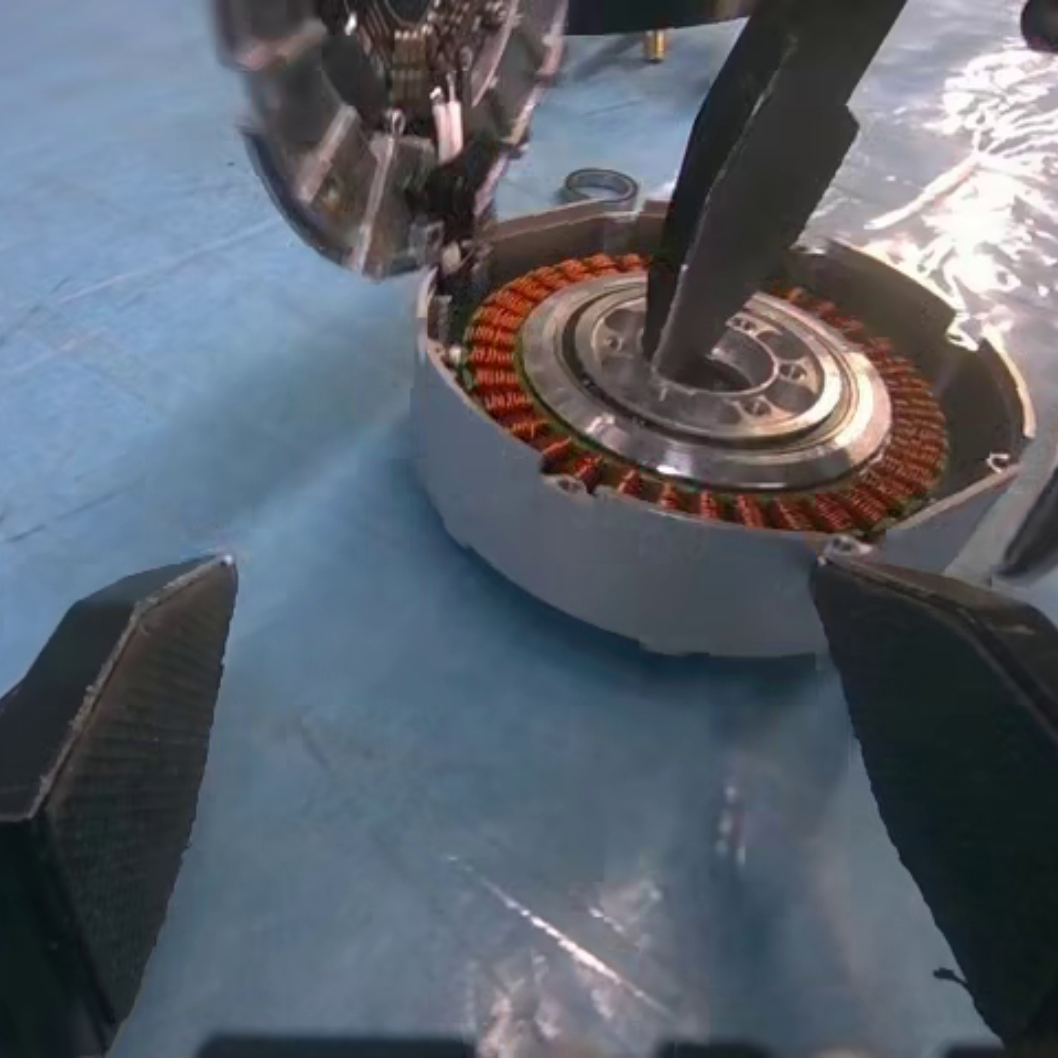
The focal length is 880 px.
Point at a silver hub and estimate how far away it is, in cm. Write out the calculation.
Position in the image: (783, 408)
Opposite edges: (523, 356), (889, 415)
Apparent size = √((889 − 523)² + (415 − 356)²) = 371 px
Physical size ≈ 5.5 cm
Distance = focal length × physical size / apparent size = 880 × 5.5 / 371 = 13.0 cm
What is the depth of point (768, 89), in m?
0.113
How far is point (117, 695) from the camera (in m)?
0.071
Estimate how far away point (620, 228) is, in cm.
16.6
